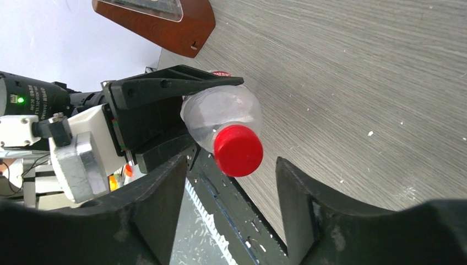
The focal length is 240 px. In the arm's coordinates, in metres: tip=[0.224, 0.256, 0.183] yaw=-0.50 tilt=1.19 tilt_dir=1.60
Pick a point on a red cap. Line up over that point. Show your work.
Red cap: pixel (238, 150)
Going straight down, the gripper lands at: (230, 160)
Error right in the picture ≈ 0.004 m
Error up in the picture ≈ 0.006 m
Picture right, in the arm's axes = (cos(yaw), sin(yaw)) = (cos(-0.50), sin(-0.50)) = (0.878, -0.479)
Picture up, in the arm's axes = (-sin(yaw), cos(yaw)) = (0.479, 0.878)
Move = error right × picture right + error up × picture up = 0.004 × (0.878, -0.479) + 0.006 × (0.479, 0.878) = (0.006, 0.003) m
New position = tip + move = (0.224, 0.256) + (0.006, 0.003) = (0.230, 0.259) m
Length of the move = √(0.006² + 0.003²) = 0.007 m
Lined up before the move (within 0.02 m)? 0.007 < 0.02, so yes
